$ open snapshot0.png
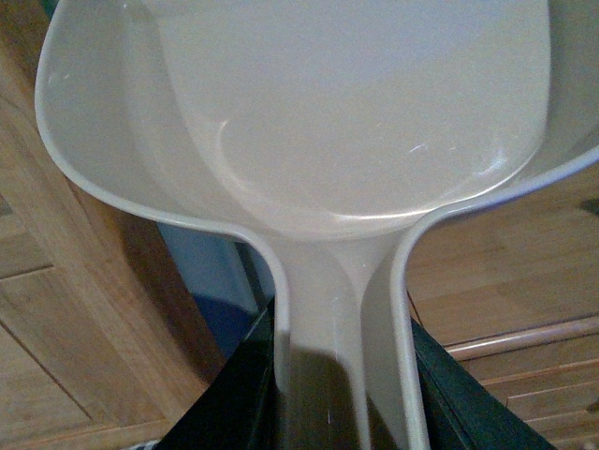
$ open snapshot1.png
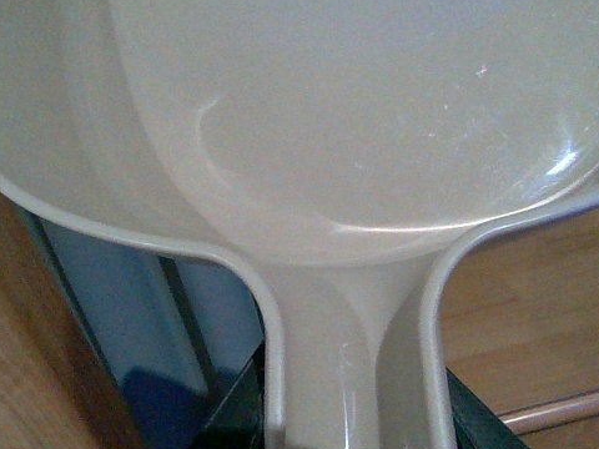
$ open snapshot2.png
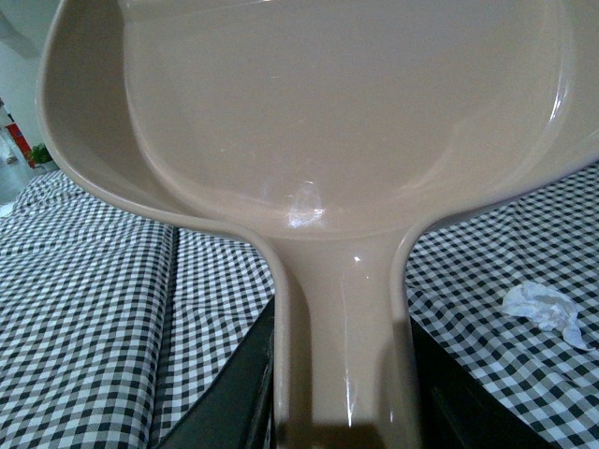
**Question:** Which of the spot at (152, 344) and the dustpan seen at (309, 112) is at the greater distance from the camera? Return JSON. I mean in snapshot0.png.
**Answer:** {"value": "spot at (152, 344)"}

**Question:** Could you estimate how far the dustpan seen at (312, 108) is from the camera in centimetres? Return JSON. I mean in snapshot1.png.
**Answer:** {"value_cm": 17.0}

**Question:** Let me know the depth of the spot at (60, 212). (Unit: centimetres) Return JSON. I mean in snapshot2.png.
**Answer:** {"value_cm": 99.5}

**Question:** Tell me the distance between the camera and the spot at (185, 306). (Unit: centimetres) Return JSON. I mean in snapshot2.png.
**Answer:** {"value_cm": 65.7}

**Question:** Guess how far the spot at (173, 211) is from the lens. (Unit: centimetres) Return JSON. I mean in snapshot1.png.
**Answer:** {"value_cm": 16.5}

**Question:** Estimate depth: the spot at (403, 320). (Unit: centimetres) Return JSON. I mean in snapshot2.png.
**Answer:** {"value_cm": 7.8}

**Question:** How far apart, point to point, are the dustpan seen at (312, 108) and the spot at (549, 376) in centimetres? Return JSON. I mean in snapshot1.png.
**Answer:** {"value_cm": 42.1}

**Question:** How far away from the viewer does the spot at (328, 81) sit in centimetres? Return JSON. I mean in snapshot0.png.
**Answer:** {"value_cm": 17.0}

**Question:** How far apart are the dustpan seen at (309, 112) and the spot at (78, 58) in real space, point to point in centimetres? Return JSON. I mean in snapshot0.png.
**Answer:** {"value_cm": 10.4}

